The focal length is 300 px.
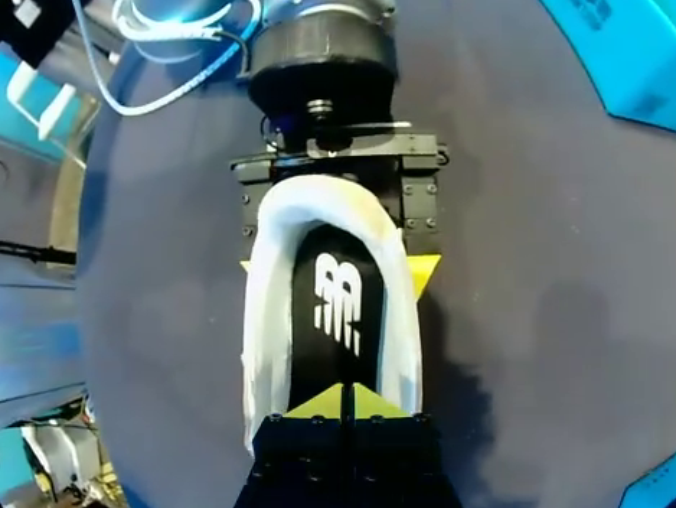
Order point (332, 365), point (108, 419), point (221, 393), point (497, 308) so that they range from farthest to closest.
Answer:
point (108, 419), point (221, 393), point (497, 308), point (332, 365)

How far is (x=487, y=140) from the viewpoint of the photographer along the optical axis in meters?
0.215

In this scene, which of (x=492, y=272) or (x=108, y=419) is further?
(x=108, y=419)

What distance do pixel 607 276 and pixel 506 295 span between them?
10.6 cm

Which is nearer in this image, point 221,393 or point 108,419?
point 221,393

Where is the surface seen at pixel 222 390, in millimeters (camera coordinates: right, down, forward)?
(-100, 115, 228)

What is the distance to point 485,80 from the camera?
22.2 centimetres

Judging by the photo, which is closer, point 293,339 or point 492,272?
point 293,339

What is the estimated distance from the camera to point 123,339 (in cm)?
25.5

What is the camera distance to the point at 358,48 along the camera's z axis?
100mm

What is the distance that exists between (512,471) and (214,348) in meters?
0.279

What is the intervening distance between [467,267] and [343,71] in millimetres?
160

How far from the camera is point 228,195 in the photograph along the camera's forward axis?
24.9 cm

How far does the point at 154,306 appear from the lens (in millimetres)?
251

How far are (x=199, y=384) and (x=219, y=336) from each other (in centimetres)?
5.2

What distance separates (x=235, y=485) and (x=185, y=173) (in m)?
0.305

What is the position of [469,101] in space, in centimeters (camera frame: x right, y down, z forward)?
(11.2, -13.4, 22.2)

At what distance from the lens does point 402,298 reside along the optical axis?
0.118 metres

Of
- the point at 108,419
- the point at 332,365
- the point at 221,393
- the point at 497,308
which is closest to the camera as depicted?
the point at 332,365

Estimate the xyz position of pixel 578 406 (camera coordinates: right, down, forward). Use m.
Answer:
(0.204, 0.125, 0.171)

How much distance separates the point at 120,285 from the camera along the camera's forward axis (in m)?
0.263

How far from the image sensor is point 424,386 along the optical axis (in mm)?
201

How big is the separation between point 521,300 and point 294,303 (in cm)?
16.4
